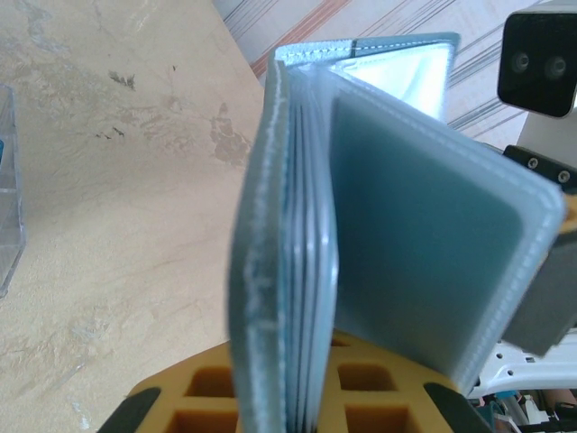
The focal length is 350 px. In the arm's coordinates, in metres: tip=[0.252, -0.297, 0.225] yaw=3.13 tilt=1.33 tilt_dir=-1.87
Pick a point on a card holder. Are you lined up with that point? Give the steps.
Card holder: pixel (434, 229)
Spot straight below the gripper: (287, 342)
Error right in the picture ≈ -0.015 m (measured parallel to the ground, though from here the point appears right of the landing spot)
Error up in the picture ≈ 0.003 m
Picture right, in the arm's axes = (cos(yaw), sin(yaw)) = (cos(3.13), sin(3.13)) = (-1.000, 0.012)
Picture up, in the arm's axes = (-sin(yaw), cos(yaw)) = (-0.012, -1.000)
Move = error right × picture right + error up × picture up = -0.015 × (-1.000, 0.012) + 0.003 × (-0.012, -1.000) = (0.015, -0.003) m
New position = tip + move = (0.252, -0.297) + (0.015, -0.003) = (0.267, -0.300) m
Distance to move = √(0.015² + (-0.003)²) = 0.015 m
Lined up (within 0.02 m)? 0.015 < 0.02, so yes
